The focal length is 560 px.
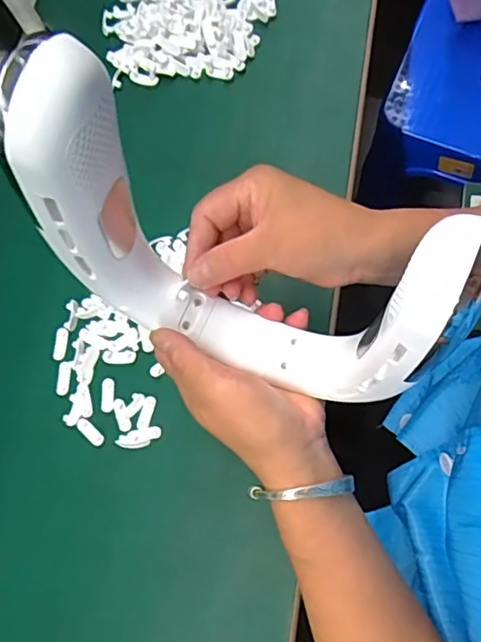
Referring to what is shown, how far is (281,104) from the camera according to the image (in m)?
0.567

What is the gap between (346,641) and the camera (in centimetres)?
32.1

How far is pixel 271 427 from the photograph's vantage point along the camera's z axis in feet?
1.023

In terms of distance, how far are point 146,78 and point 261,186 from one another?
30.7cm

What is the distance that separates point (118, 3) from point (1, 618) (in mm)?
581

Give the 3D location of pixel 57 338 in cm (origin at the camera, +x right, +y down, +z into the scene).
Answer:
(-15.1, 1.9, 52.1)

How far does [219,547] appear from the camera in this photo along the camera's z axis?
0.445 meters

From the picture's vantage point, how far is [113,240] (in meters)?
0.334

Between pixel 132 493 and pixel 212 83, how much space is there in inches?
15.58

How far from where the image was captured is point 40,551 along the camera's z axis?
18.57 inches

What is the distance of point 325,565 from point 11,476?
28.8 centimetres

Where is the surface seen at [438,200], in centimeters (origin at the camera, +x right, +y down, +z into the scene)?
(34.4, -20.1, 91.9)

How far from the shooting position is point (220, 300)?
37.7 cm

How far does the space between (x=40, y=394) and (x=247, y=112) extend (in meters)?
0.326

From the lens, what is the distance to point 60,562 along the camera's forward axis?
467mm

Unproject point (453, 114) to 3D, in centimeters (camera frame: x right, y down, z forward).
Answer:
(34.9, -32.6, 87.3)

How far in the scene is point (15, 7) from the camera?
1.975ft

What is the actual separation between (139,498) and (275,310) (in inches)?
8.15
